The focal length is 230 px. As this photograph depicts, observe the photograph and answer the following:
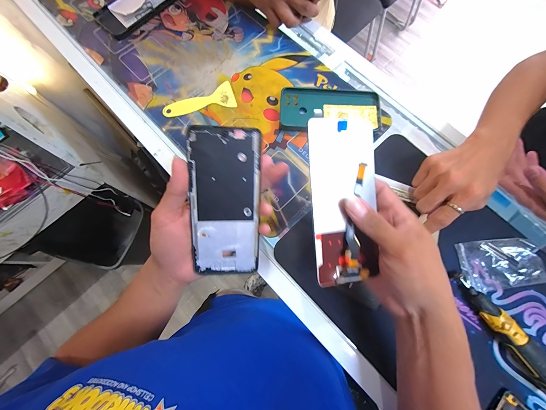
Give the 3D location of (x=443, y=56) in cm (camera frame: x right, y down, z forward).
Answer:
(123.9, -108.4, 170.8)

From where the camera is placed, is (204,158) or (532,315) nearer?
(204,158)

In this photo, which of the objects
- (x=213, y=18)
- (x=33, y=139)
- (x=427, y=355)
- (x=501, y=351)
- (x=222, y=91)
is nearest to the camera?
(x=427, y=355)

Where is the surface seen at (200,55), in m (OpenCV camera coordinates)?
(-0.137, -0.279, 0.439)

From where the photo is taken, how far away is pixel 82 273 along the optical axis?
1398mm

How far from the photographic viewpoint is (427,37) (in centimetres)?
175.9

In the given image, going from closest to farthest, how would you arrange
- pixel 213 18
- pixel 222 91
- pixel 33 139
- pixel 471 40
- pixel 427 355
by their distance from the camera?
pixel 427 355
pixel 222 91
pixel 213 18
pixel 33 139
pixel 471 40

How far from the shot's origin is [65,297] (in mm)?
1299

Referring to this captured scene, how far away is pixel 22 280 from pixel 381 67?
2473 millimetres

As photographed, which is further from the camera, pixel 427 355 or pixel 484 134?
pixel 484 134

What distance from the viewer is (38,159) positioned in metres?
0.663

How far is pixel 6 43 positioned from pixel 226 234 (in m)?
1.253

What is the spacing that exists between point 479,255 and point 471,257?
12mm

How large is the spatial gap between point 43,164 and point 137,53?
19.25 inches

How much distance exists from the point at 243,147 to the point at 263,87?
23.5cm

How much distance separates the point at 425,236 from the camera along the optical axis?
221 mm

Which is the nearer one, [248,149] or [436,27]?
[248,149]

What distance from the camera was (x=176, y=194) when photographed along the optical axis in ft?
0.780

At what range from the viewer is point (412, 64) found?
1631 mm

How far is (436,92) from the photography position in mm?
1550

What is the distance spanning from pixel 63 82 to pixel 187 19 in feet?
2.660

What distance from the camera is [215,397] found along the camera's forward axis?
0.592ft

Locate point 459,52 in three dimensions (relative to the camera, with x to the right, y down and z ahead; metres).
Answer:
(1.373, -1.126, 1.730)
